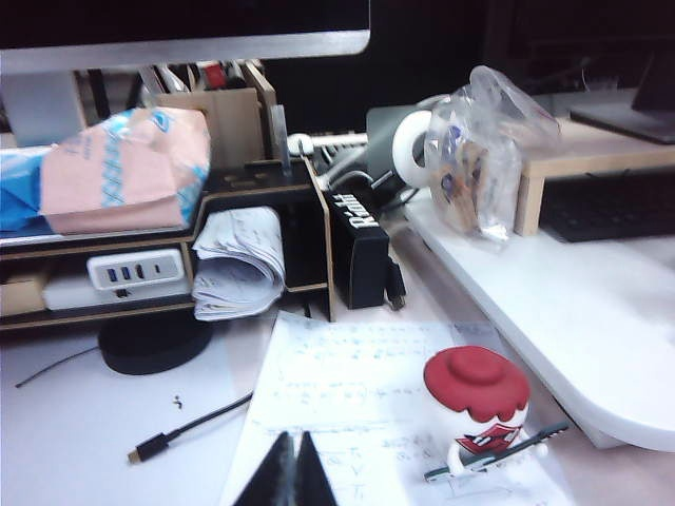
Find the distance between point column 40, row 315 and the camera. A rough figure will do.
429 millimetres
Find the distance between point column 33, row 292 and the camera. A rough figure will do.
422 millimetres
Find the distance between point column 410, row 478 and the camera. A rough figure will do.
312 millimetres
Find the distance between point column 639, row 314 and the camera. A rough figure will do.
379 millimetres
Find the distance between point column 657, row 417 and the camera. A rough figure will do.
277 millimetres
